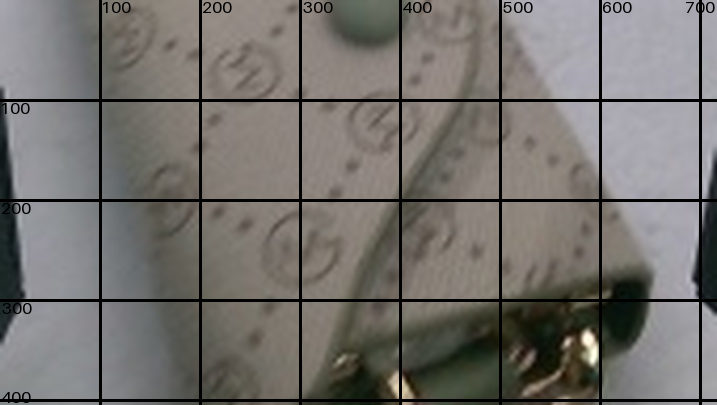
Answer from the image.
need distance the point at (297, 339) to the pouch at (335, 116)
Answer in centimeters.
2.7
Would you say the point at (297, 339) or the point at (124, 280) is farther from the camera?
point at (124, 280)
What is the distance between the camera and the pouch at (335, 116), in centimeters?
10.8
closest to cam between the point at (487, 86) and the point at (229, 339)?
point at (229, 339)
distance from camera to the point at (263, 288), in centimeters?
10.0
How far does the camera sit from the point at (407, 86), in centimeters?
11.1
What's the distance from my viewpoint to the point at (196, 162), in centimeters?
10.7
